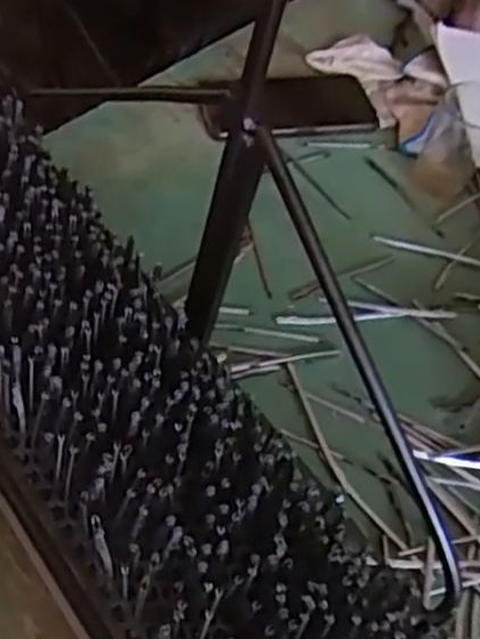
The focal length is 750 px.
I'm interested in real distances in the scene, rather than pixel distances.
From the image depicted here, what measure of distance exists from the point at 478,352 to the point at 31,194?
1.169 ft

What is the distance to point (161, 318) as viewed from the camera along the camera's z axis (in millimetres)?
415

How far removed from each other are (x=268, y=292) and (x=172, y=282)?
7.6 centimetres

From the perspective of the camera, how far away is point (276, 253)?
64.9 centimetres

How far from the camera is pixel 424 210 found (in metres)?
0.697

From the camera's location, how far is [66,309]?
1.315 feet

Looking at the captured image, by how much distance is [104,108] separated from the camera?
696 mm

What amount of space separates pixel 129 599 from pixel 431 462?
258 mm

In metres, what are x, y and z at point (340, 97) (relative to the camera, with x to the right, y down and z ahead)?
(0.090, -0.211, 0.763)

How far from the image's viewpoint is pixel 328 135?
734 mm

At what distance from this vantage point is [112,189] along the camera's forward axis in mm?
642

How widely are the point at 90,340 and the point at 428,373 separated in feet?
0.969

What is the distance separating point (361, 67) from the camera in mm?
791

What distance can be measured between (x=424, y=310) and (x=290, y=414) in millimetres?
153

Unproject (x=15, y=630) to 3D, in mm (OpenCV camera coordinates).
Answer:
(-128, 178, 407)

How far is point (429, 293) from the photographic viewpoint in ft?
2.095

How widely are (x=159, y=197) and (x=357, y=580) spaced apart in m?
0.380

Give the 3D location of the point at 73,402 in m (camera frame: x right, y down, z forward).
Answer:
(-0.084, 0.042, 0.368)
